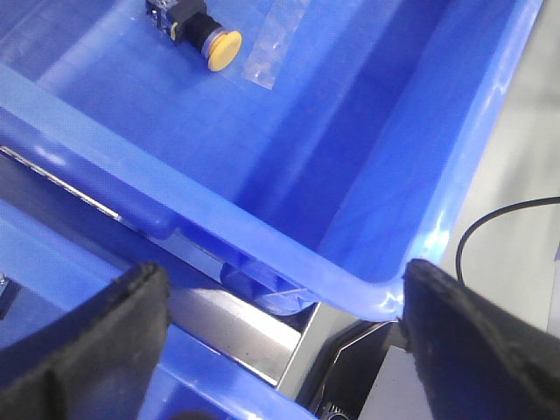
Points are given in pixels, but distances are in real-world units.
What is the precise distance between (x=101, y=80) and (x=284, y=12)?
0.567ft

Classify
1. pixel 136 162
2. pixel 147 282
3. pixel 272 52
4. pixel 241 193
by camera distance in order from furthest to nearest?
pixel 272 52
pixel 241 193
pixel 136 162
pixel 147 282

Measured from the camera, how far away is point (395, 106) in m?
0.388

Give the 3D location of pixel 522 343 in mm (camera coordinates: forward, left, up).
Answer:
(74, -41, -26)

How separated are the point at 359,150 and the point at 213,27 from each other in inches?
6.02

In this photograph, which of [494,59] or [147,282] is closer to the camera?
[147,282]

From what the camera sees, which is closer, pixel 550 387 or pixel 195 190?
pixel 550 387

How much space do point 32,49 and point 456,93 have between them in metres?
0.301

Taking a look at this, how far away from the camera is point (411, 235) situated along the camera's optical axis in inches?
7.68

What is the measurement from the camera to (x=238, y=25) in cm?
38.2

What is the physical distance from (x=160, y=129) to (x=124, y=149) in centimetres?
17.4

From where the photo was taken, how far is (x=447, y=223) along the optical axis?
19.6 centimetres

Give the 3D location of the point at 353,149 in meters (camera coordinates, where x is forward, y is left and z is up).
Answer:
(0.364, -0.061, 0.037)

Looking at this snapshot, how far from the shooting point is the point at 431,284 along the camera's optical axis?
9.9cm

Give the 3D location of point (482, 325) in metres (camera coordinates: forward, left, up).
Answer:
(0.080, -0.037, -0.025)

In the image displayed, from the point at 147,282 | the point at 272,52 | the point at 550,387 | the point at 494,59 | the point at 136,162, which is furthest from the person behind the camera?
the point at 272,52

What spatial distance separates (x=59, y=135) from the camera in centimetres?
16.5

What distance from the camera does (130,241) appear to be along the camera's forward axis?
11.75 inches

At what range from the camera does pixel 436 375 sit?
98 millimetres

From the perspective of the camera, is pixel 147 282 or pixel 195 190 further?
pixel 195 190

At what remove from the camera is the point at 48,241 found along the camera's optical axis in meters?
0.155

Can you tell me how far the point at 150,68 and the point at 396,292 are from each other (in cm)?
27.0

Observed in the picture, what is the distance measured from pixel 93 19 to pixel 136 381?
329mm
